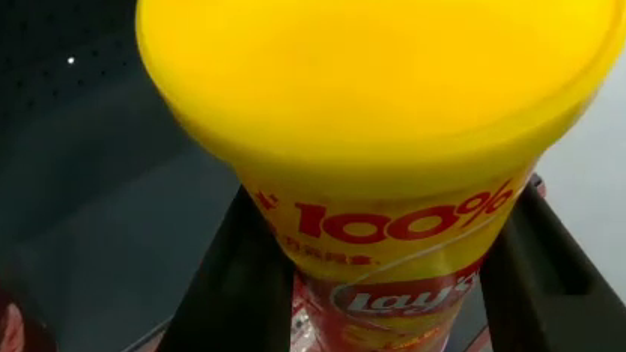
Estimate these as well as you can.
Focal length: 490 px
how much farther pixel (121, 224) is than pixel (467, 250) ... 0.33 metres.
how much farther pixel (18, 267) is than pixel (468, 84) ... 0.33 metres.
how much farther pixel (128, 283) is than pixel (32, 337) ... 0.06 metres.
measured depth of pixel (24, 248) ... 0.40 metres.
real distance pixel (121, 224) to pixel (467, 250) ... 0.38 metres.
